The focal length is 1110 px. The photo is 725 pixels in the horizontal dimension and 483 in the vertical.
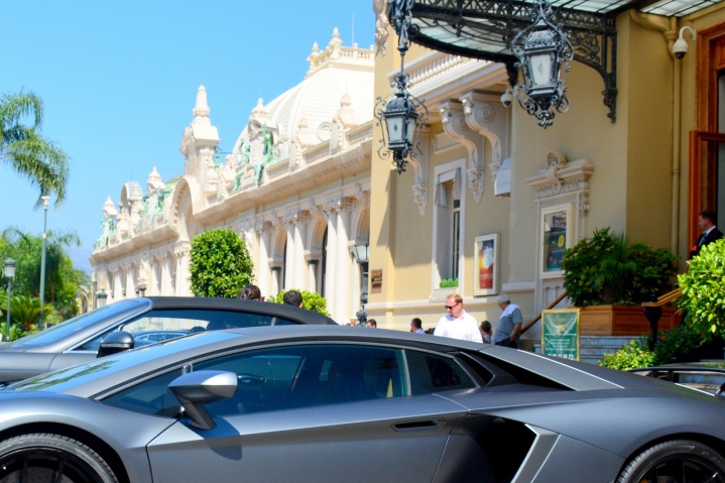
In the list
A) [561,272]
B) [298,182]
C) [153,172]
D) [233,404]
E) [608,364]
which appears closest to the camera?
[233,404]

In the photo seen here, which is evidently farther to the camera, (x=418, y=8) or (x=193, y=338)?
(x=418, y=8)

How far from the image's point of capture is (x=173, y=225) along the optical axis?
6087 cm

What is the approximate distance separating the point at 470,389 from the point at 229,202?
45686 millimetres

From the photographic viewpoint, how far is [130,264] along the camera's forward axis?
73876 mm

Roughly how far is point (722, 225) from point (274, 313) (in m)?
11.1

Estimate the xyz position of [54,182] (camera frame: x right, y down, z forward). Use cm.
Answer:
(-1133, -222, 4024)

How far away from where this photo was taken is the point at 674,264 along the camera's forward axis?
1643 cm

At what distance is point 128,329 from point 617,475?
3570 millimetres

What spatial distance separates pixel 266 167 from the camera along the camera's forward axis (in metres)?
45.8

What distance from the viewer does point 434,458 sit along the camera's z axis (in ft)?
15.3

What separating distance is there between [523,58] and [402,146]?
142 inches

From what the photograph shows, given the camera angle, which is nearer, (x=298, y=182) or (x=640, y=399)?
(x=640, y=399)

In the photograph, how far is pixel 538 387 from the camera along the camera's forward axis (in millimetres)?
5112

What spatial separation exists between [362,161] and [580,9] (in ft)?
65.6

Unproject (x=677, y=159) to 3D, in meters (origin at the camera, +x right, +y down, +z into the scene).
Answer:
(4.71, -1.22, 17.38)

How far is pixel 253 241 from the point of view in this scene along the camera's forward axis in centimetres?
4788

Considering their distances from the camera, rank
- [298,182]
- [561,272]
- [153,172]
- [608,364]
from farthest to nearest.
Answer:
1. [153,172]
2. [298,182]
3. [561,272]
4. [608,364]

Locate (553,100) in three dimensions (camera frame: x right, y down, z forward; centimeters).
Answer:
(230, -171, 1391)

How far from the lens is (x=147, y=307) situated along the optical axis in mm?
7338

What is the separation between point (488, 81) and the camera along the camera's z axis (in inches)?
830

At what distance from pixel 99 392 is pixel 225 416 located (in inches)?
20.7
